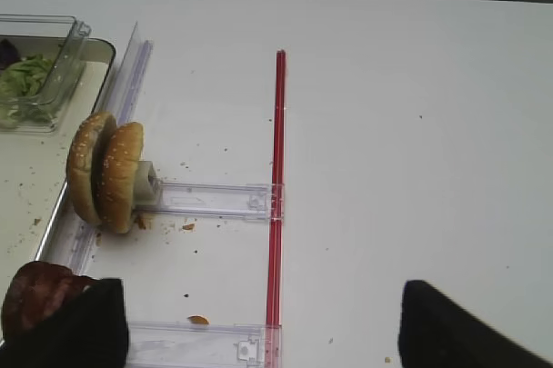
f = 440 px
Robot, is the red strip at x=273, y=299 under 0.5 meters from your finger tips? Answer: yes
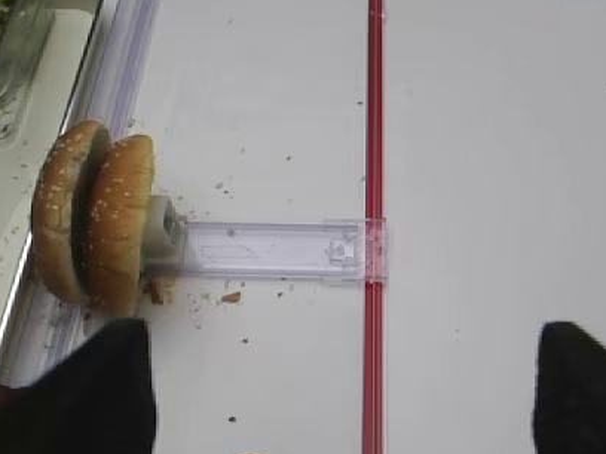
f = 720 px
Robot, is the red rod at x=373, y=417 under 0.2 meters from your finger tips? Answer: no
